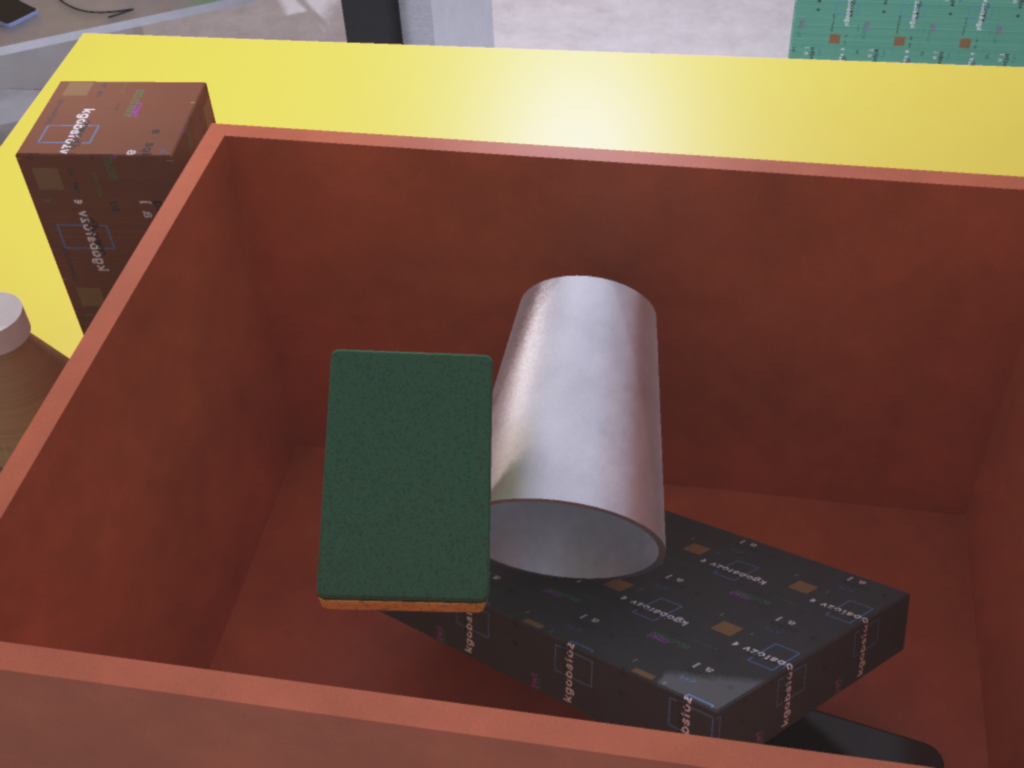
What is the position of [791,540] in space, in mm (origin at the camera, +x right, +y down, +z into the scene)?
(151, 85, 689)

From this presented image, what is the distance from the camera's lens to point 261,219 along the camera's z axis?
2.078 feet

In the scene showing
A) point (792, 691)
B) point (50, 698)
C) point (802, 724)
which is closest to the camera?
point (50, 698)

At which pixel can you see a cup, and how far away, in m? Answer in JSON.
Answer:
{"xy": [578, 435], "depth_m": 0.504}

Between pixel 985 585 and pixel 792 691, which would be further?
pixel 985 585

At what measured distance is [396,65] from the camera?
1.058 m

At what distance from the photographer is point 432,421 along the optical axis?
1.580 ft

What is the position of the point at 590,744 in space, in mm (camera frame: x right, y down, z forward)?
(23, 105, 369)

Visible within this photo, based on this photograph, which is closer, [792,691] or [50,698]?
[50,698]

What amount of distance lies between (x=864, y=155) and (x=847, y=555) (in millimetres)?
378

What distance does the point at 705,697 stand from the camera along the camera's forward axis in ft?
1.534

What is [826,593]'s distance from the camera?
0.556 metres

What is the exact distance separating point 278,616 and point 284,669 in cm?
3.3

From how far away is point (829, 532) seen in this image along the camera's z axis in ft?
2.268

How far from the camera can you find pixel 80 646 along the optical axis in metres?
0.506

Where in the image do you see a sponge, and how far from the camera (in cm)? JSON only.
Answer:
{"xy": [407, 482], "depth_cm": 47.3}

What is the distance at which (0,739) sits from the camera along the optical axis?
43.1 centimetres

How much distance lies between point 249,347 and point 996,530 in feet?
1.263

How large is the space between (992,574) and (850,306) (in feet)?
0.489
